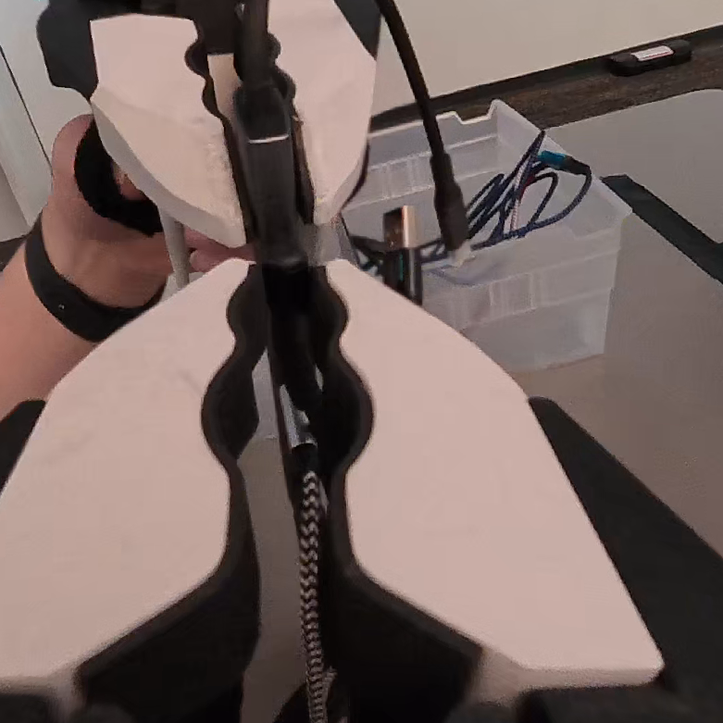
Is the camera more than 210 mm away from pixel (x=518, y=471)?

No.

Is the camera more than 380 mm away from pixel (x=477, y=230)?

Yes.

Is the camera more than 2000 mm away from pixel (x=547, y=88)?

Yes.

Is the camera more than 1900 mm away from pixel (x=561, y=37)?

Yes.

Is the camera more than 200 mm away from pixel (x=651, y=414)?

Yes.

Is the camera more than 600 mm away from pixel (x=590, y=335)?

No.

